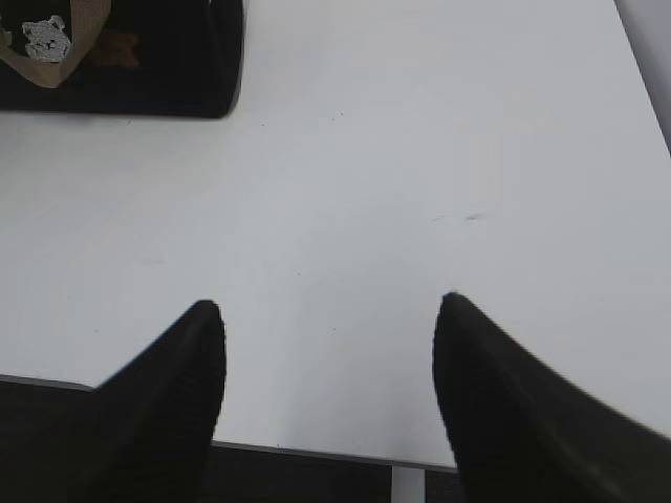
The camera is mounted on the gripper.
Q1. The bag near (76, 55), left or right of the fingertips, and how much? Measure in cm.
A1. Best guess: 17.6 cm to the left.

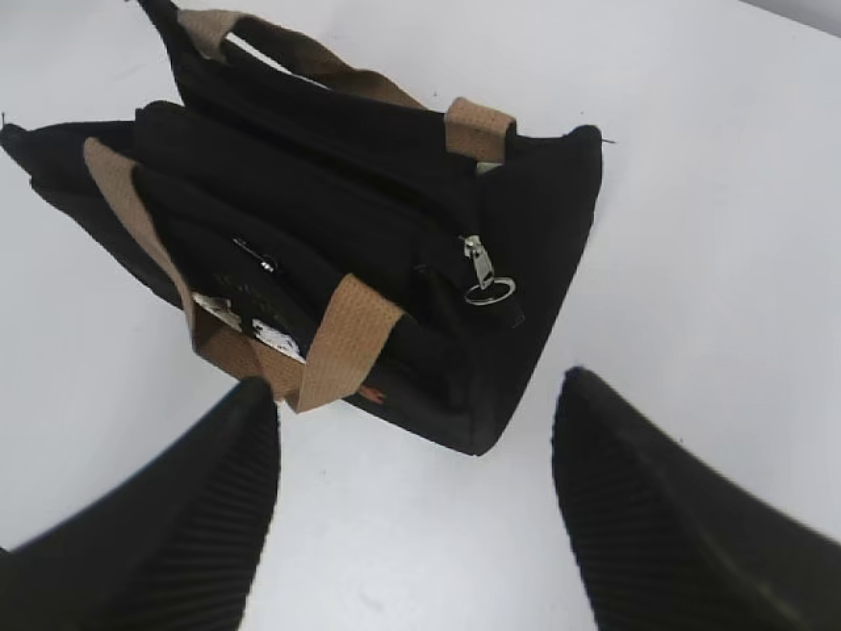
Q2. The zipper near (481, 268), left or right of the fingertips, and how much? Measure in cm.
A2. Best guess: 2.8 cm to the right.

